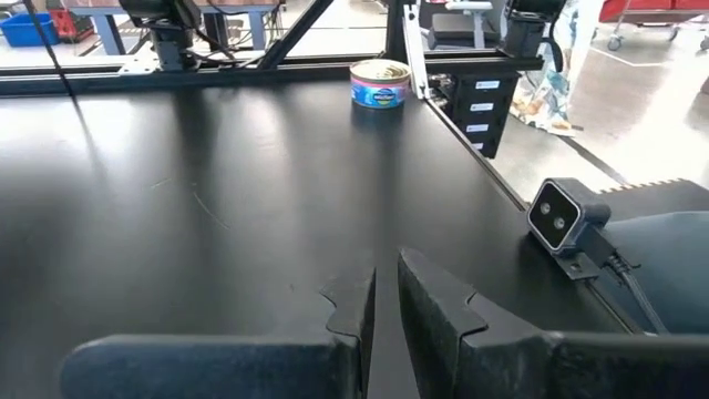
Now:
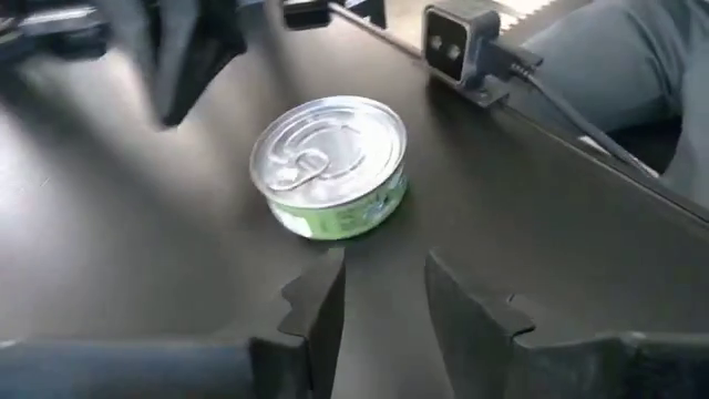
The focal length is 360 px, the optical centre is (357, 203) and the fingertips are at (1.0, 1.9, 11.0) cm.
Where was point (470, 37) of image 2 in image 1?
[578, 219]
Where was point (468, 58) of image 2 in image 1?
[570, 233]
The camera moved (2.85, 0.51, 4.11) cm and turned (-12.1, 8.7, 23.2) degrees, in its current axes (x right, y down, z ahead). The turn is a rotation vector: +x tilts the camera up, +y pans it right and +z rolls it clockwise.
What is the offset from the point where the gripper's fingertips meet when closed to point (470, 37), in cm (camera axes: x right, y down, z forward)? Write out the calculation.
Match in image 1: (578, 219)
Lens distortion: small
Without the rotation = (578, 219) rotated by (12.1, -8.7, -23.2) degrees = (491, 71)
Shift in y = 71 - 37 = 34 px
Pixels from centre = 71 - 203 = -132 px
Depth = (focal length · move down - pixels from centre · move ahead) / shift = (360 · 0.51 - (-132) · 4.11) / 34 = (183.6 - (-542.52)) / 34 = 726.12 / 34 = 21.4 cm
Right of the camera ≈ 6.8 cm
Down from the camera ≈ -10.0 cm
Offset = (right, down, depth) - fingertips = (6.8, -10.0, 21.4) - (1.0, 1.9, 11.0) = (5.8, -11.9, 10.4) cm
Between the fingers? no
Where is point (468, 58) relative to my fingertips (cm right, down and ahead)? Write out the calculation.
Match in image 1: (570, 233)
Lens distortion: small
Without the rotation = (570, 233) rotated by (12.1, -8.7, -23.2) degrees = (488, 87)
Shift in y = 87 - 58 = 29 px
Pixels from centre = 87 - 203 = -116 px
Depth = (focal length · move down - pixels from centre · move ahead) / shift = (360 · 0.51 - (-116) · 4.11) / 29 = (183.6 - (-476.76)) / 29 = 660.36 / 29 = 22.8 cm
Right of the camera = (x - centre x) · depth / focal length = (468 - 357) · 22.8 / 360 = 7.0 cm
Down from the camera = (y - centre y) · depth / focal length = (58 - 203) · 22.8 / 360 = -9.2 cm
Offset = (right, down, depth) - fingertips = (7.0, -9.2, 22.8) - (1.0, 1.9, 11.0) = (6.0, -11.1, 11.8) cm
Between the fingers? no
